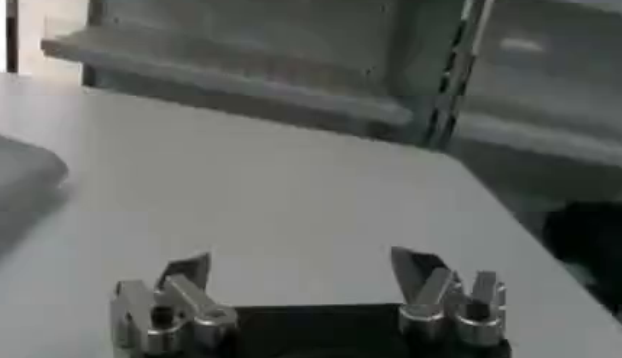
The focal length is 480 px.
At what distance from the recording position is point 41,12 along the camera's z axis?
1614mm

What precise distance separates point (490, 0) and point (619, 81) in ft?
2.813

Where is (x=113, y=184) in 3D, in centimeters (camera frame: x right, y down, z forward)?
(-16.2, 0.5, 38.8)

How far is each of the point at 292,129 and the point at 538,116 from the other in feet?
3.824

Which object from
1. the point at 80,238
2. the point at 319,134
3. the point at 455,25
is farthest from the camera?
the point at 455,25

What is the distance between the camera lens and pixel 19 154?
1.107ft

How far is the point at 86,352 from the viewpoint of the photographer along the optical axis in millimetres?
226

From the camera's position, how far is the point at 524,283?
15.21 inches

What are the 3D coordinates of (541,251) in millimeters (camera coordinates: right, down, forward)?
(211, 66, 450)

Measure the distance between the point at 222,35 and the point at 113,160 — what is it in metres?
1.122

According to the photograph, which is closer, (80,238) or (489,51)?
(80,238)

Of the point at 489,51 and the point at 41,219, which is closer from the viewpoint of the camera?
the point at 41,219

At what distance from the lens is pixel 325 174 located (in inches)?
20.23

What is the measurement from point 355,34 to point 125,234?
1.280 m

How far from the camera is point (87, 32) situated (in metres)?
1.238

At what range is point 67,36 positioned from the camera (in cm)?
115.4

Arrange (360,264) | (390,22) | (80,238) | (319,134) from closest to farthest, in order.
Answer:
(80,238), (360,264), (319,134), (390,22)

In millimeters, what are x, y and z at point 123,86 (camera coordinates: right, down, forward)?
(-589, -292, 1475)

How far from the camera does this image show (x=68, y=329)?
0.237 m

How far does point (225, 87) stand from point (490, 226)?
80.0cm

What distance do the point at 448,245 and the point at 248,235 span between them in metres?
0.177

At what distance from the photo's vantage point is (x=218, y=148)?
1.684ft

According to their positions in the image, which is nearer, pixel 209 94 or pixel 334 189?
pixel 334 189
